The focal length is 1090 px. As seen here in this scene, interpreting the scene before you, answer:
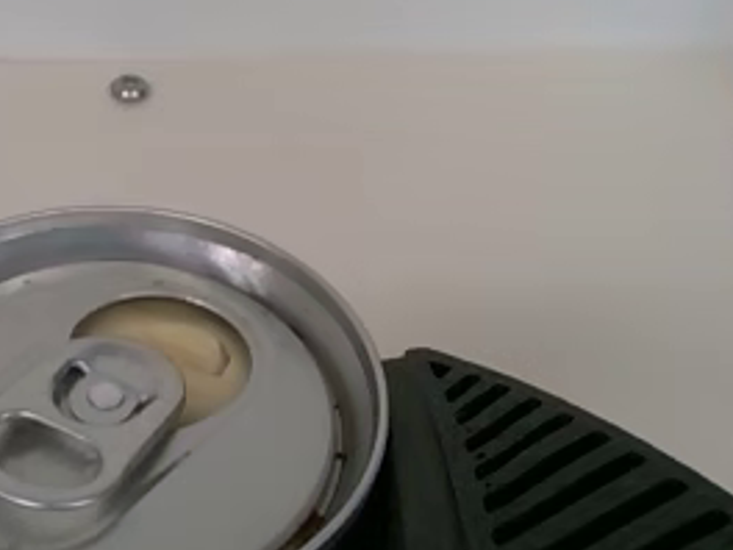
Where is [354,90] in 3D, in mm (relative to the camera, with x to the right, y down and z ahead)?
(-6, -67, 400)

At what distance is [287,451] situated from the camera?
109mm

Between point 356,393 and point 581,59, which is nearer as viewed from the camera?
point 356,393

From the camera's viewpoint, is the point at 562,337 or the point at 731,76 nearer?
the point at 562,337

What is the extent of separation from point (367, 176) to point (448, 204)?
0.093 feet

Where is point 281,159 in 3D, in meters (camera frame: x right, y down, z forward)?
(-0.030, -0.039, 0.371)

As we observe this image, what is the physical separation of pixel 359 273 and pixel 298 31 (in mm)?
107

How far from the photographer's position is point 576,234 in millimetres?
373

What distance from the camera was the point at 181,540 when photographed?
98 millimetres

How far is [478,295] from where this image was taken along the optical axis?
34.7 centimetres

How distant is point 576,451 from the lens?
0.107 m

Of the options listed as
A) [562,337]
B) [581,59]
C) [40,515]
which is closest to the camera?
[40,515]

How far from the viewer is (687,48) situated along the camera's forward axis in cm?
44.7

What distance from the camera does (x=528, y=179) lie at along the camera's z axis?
387 mm

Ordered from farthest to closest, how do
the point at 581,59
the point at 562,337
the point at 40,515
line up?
the point at 581,59, the point at 562,337, the point at 40,515

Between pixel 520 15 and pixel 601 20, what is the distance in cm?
3.3

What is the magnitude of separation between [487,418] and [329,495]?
0.018 m

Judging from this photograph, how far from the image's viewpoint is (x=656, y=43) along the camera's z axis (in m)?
0.443

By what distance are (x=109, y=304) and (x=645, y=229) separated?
28.7cm

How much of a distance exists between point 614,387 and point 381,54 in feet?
0.513

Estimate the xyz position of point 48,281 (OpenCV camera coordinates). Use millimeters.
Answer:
(-37, 1, 123)

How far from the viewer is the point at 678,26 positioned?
43.7 centimetres
